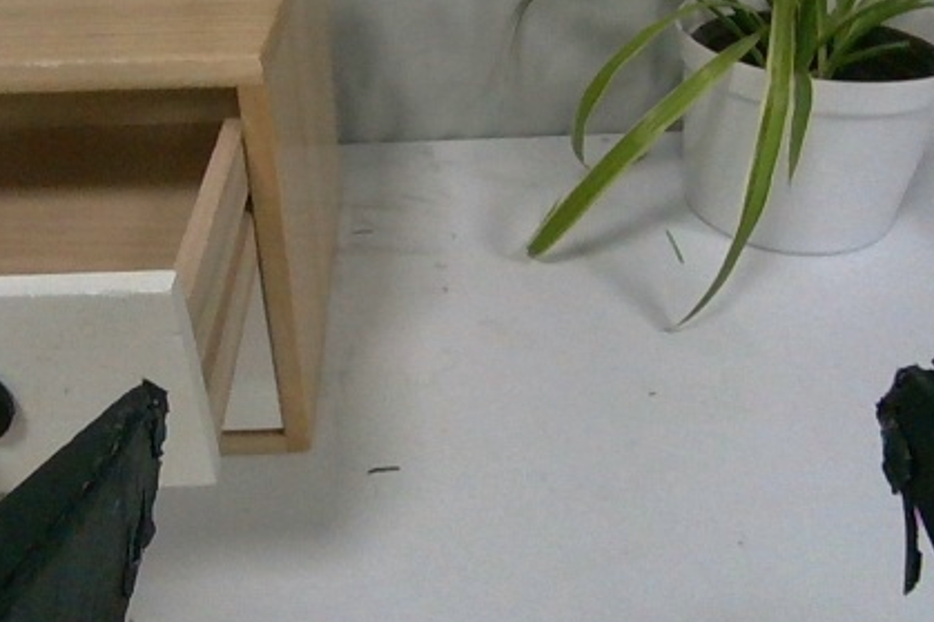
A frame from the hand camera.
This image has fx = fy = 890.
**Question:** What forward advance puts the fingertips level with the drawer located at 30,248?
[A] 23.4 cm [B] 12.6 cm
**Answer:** [A] 23.4 cm

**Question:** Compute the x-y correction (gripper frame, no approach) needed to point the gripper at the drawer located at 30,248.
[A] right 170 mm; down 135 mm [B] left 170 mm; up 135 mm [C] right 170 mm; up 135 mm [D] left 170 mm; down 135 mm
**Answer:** [D] left 170 mm; down 135 mm

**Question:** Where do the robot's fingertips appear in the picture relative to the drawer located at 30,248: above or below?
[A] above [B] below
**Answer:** [B] below

